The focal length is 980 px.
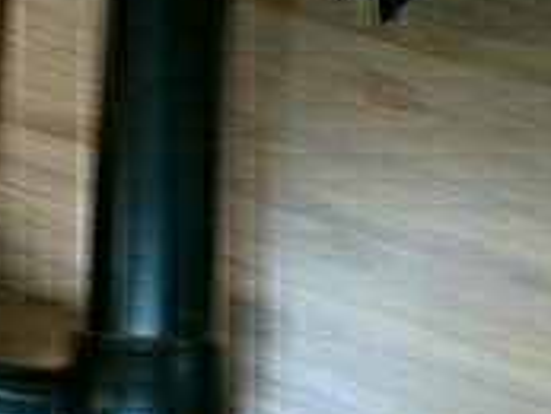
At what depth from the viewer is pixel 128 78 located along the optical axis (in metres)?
0.15

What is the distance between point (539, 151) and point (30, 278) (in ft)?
0.39

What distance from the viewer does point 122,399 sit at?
0.15 m

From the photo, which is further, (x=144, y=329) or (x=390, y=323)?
(x=390, y=323)

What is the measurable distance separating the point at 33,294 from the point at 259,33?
8.0 centimetres

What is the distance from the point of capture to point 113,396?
14.8cm

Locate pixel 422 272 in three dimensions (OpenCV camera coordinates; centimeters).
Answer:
(3.2, 1.4, 22.0)

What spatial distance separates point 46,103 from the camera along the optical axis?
227mm

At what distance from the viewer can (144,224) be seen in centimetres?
15.3

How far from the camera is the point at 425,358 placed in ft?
0.72

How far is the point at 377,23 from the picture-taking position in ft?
0.74

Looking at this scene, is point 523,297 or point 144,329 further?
point 523,297

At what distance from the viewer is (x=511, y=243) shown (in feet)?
0.72

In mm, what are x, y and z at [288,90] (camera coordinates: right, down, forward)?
(3, -27, 225)

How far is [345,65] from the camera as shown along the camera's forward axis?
0.738 feet

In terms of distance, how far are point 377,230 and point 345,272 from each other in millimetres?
12

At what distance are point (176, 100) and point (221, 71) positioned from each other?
0.033 feet

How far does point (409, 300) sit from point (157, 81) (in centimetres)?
9.0

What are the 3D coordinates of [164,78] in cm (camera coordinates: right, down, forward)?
(-1.8, -2.1, 15.5)

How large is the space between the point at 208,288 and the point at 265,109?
0.255 feet
